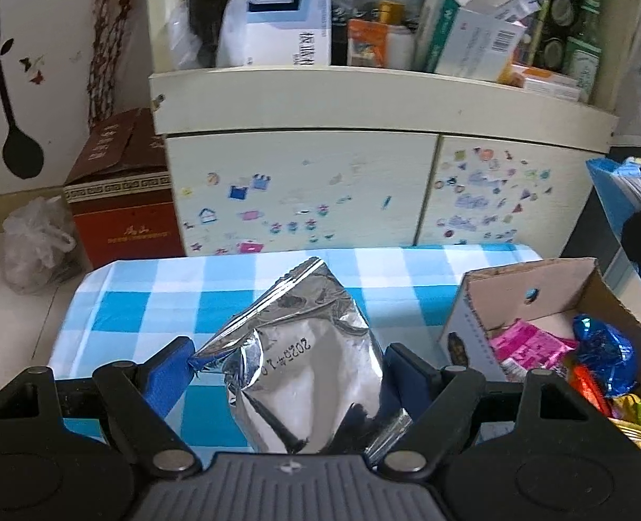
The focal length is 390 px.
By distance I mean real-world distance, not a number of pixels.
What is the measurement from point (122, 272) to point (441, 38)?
1.320ft

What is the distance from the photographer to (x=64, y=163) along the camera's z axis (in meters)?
0.764

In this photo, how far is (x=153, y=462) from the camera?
0.058m

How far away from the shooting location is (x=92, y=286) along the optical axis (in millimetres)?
375

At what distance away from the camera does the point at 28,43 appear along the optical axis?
1.840 ft

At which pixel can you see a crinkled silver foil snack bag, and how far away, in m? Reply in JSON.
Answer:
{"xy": [303, 368], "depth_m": 0.128}

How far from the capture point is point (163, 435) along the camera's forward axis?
2.64 inches

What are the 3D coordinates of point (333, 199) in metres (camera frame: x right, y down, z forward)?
(0.014, -0.061, 0.394)

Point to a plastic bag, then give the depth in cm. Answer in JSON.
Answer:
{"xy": [39, 247], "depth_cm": 60.9}

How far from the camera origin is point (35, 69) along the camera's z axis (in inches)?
23.83

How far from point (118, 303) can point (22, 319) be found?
0.500 metres

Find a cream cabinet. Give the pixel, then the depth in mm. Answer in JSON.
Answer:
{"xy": [355, 189], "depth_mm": 390}

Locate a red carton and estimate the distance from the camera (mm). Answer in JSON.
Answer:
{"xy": [123, 210], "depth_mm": 548}

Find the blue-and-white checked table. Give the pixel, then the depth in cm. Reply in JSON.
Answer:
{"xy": [176, 300], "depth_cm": 36.9}

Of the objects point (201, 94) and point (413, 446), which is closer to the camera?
point (413, 446)

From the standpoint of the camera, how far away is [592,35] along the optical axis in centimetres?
34.1

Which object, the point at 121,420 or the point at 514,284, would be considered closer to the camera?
the point at 121,420

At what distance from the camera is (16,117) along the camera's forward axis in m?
0.659

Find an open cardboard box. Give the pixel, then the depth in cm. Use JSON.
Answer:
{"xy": [535, 289], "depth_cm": 33.5}

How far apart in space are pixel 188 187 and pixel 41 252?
47.7cm

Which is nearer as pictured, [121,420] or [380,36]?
[121,420]

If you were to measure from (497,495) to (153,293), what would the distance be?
0.379 m

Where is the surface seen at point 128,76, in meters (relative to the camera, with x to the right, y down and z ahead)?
(-0.383, -0.375, 0.668)
